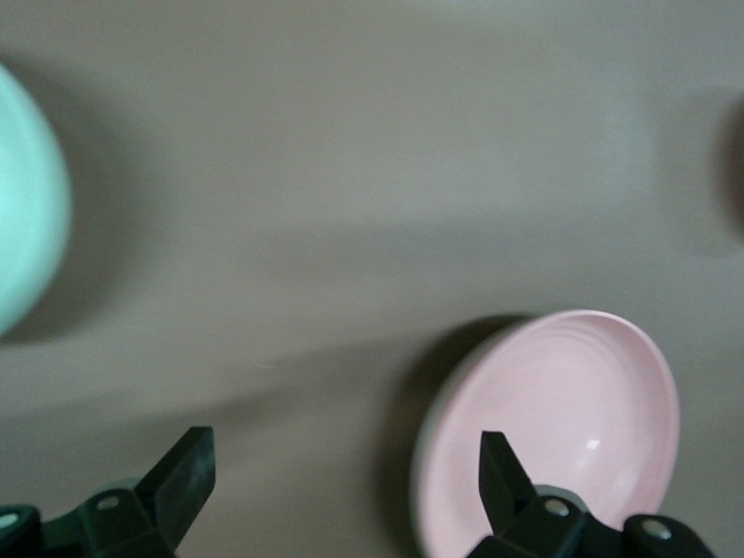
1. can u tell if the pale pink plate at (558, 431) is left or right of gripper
Right
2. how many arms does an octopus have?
An octopus has eight arms.
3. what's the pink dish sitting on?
The pink dish is on a plain grey surface.
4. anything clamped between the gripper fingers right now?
no, nothing clamped
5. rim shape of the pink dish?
round
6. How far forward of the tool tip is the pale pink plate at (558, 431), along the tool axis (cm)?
Approximately 13.8 cm
